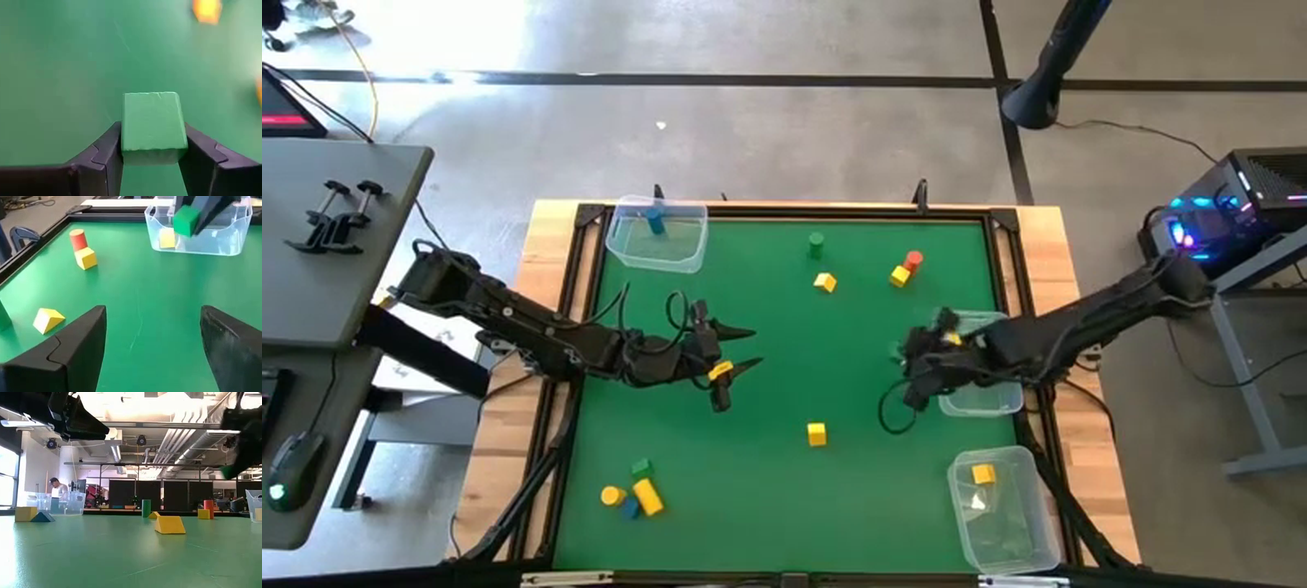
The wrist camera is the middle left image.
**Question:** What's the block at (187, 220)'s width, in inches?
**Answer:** 1.2 in.

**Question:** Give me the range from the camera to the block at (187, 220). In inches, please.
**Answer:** 12.9 in.

